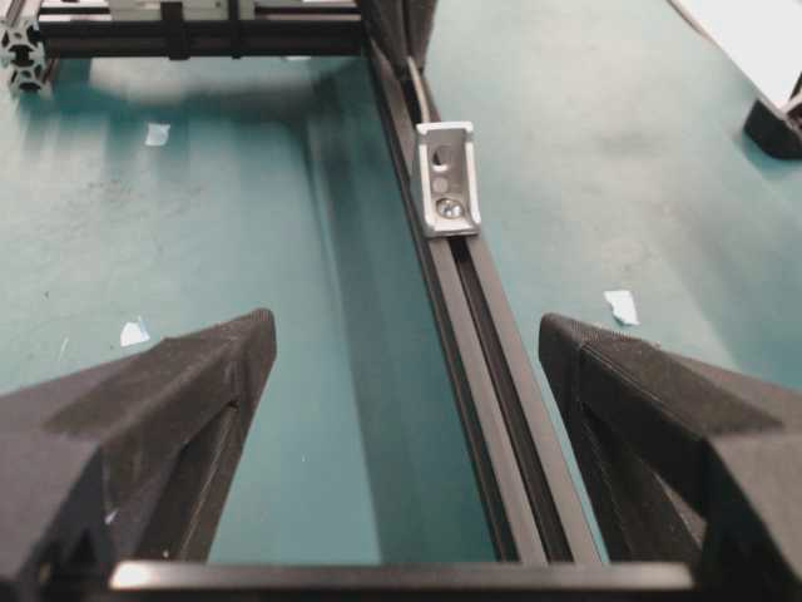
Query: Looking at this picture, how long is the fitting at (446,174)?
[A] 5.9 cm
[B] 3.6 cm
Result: B
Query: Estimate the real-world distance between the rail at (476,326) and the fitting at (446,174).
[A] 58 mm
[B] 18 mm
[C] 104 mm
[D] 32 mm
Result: A
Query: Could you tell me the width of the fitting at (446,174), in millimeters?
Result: 20 mm.
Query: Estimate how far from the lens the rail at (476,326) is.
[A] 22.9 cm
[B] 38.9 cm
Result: A
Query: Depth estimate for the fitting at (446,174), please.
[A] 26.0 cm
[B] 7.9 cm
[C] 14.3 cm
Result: A
